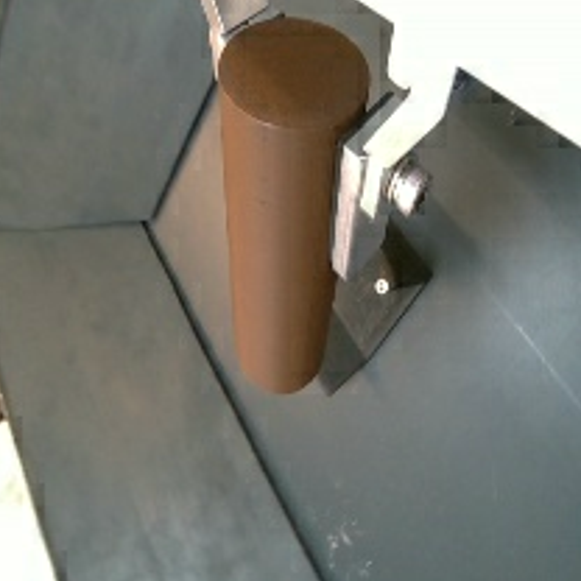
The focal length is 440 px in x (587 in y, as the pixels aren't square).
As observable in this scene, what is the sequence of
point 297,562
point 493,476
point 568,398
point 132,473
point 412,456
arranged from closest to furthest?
point 568,398
point 493,476
point 412,456
point 297,562
point 132,473

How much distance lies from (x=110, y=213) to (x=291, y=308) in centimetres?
44.9

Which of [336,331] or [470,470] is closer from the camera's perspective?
[470,470]

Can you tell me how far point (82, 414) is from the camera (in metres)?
0.46

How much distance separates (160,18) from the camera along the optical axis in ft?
1.42

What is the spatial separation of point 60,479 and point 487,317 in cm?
41.9

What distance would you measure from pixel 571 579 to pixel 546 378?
103 millimetres

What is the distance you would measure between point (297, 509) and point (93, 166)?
369 mm

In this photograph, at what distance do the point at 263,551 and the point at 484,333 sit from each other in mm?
253

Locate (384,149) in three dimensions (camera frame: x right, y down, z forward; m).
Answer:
(0.022, -0.025, 0.105)

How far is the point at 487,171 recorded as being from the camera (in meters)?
0.32

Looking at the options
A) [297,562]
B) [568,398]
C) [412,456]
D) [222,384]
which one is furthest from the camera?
[222,384]

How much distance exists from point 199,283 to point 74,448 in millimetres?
184

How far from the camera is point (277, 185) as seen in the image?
0.12m

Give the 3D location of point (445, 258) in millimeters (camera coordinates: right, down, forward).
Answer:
(119, -19, 336)

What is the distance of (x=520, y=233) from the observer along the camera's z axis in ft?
1.00

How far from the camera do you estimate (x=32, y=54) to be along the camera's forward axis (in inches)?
17.77

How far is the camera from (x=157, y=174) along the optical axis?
50.7cm

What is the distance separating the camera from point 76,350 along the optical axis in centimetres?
48.6

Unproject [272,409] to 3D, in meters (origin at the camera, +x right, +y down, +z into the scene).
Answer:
(-0.018, 0.090, 0.443)

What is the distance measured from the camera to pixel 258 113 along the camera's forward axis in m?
0.11

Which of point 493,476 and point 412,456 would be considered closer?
point 493,476

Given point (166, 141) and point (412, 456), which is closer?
point (412, 456)
